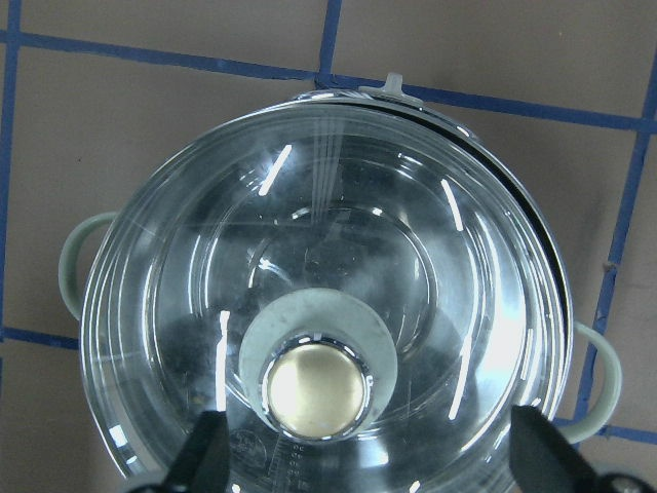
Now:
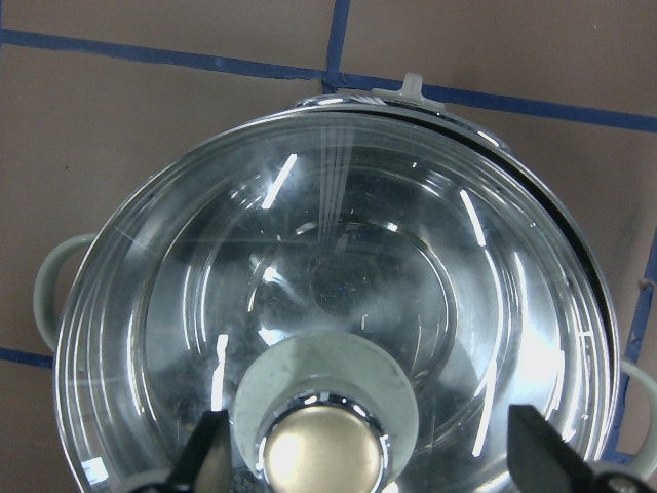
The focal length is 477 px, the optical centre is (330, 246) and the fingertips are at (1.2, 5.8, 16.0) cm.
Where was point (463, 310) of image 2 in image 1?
[442, 288]
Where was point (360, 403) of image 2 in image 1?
[348, 344]
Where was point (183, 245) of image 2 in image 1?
[189, 229]
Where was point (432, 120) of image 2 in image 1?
[411, 112]
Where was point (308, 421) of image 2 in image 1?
[303, 356]
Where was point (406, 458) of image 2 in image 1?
[386, 399]
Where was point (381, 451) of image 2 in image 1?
[364, 385]
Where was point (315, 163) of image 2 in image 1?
[309, 153]
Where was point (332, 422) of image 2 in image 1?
[324, 357]
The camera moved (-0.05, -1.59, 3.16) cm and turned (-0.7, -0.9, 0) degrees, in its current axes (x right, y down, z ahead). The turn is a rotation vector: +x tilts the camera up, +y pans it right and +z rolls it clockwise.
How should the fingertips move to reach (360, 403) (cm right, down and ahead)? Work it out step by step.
Same point in image 1: (348, 344)
Lens distortion: small
Corrected for the turn = (348, 344) rotated by (0.7, 0.9, 0) degrees = (355, 338)
Parallax in y = 338 - 403 = -65 px
Pixels from centre = 338 - 246 = 92 px
Depth = (focal length * move down - pixels from centre * move ahead) / parallax = (477 * (-1.59) - 92 * 3.16) / (-65) = (-758.43 - 290.72) / (-65) = -1049.15 / (-65) = 16.1 cm
Right of the camera = (x - centre x) * depth / focal length = (360 - 330) * 16.1 / 477 = 1.0 cm
Down from the camera = (y - centre y) * depth / focal length = (403 - 246) * 16.1 / 477 = 5.3 cm
Offset = (right, down, depth) - fingertips = (1.0, 5.3, 16.1) - (1.2, 5.8, 16.0) = (-0.2, -0.5, 0.1) cm
Between the fingers? yes
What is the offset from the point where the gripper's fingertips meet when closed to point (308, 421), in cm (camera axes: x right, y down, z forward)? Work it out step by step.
Same point in image 1: (303, 356)
Lens distortion: small
Corrected for the turn = (303, 356) rotated by (0.7, 0.9, 0) degrees = (311, 350)
Parallax in y = 350 - 421 = -71 px
Pixels from centre = 350 - 246 = 104 px
Depth = (focal length * move down - pixels from centre * move ahead) / parallax = (477 * (-1.59) - 104 * 3.16) / (-71) = (-758.43 - 328.64) / (-71) = -1087.07 / (-71) = 15.3 cm
Right of the camera = (x - centre x) * depth / focal length = (308 - 330) * 15.3 / 477 = -0.7 cm
Down from the camera = (y - centre y) * depth / focal length = (421 - 246) * 15.3 / 477 = 5.6 cm
Offset = (right, down, depth) - fingertips = (-0.7, 5.6, 15.3) - (1.2, 5.8, 16.0) = (-1.9, -0.2, -0.7) cm
Between the fingers? yes
